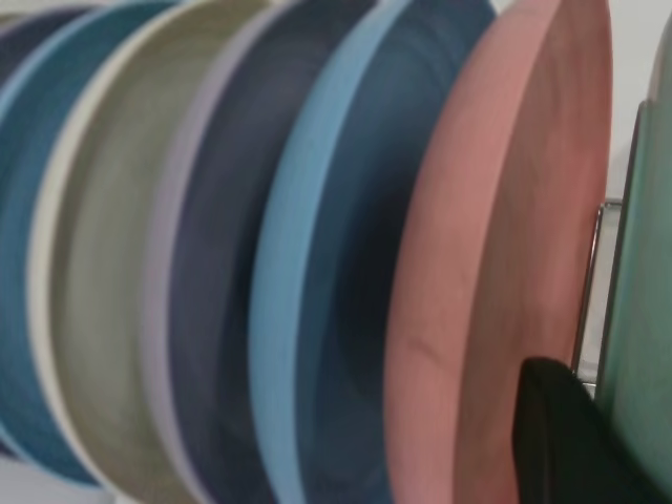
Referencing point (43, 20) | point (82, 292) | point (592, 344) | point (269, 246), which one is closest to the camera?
point (269, 246)

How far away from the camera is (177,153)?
0.176 metres

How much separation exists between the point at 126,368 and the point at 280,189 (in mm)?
88

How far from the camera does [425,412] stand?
0.140 meters

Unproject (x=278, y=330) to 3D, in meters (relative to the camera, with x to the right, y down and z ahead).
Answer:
(-0.016, 0.018, 0.159)

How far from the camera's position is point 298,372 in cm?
16.0

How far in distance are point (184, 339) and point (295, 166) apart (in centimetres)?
5.5

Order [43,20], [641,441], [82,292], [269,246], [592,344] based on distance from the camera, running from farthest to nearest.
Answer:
[592,344] → [43,20] → [82,292] → [269,246] → [641,441]

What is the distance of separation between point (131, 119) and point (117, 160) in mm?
14

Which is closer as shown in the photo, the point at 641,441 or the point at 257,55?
the point at 641,441

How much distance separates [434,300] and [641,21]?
24.5cm

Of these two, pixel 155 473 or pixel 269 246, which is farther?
pixel 155 473

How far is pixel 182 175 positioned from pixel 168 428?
68 mm

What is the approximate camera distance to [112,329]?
20.5cm

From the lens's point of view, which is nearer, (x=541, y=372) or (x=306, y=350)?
(x=541, y=372)

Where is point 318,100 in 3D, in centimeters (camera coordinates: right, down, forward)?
(-0.6, -4.2, 17.1)

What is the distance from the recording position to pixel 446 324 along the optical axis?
0.441 feet

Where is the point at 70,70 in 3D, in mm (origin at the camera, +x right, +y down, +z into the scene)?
(-91, -64, 218)

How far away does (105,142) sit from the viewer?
0.650 ft

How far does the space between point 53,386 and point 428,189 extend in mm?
123

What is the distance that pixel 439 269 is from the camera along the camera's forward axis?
136mm

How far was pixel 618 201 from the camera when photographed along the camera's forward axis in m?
0.307

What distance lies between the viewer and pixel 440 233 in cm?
13.7
